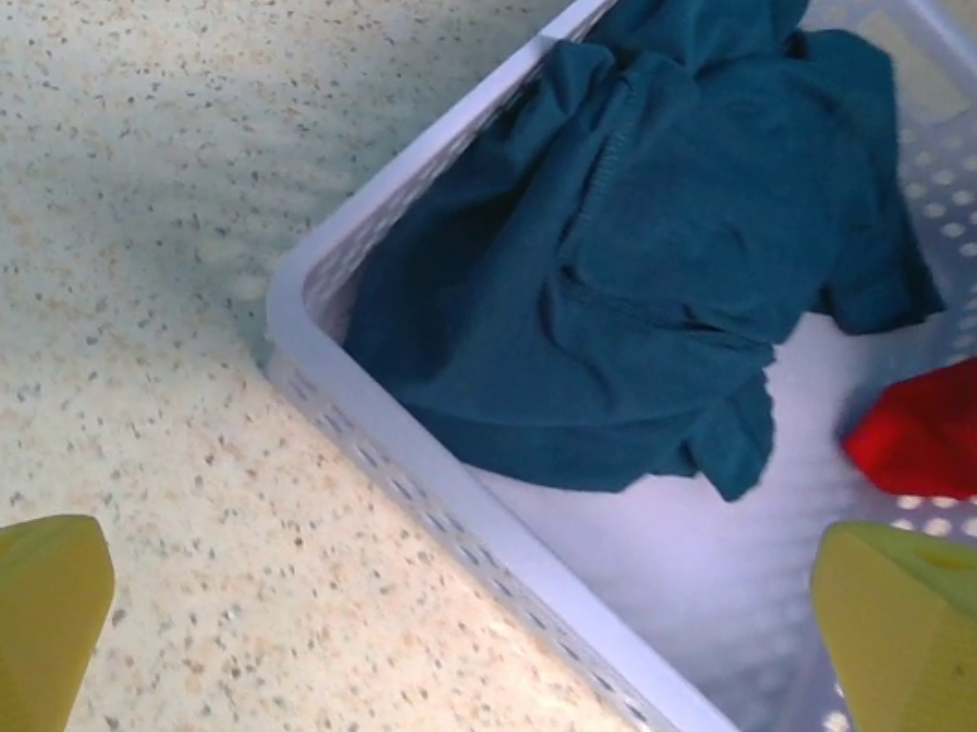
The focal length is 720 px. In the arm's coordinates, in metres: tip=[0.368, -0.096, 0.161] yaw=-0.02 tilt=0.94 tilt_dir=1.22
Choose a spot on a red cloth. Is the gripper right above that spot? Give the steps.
Red cloth: pixel (950, 431)
Spot straight below the gripper: (264, 576)
Error right in the image ≈ 0.267 m
Error up in the image ≈ 0.059 m
Image right, in the arm's axes = (cos(yaw), sin(yaw)) = (cos(-0.02), sin(-0.02)) = (1.000, -0.020)
Image up, in the arm's axes = (-sin(yaw), cos(yaw)) = (0.020, 1.000)
Move = error right × image right + error up × image up = 0.267 × (1.000, -0.020) + 0.059 × (0.020, 1.000) = (0.268, 0.054) m
Target = tip + move = (0.368, -0.096) + (0.268, 0.054) = (0.636, -0.042) m
Length of the move = √(0.268² + 0.054²) = 0.273 m
Lined up (within 0.02 m)? 0.273 ≥ 0.02, so no
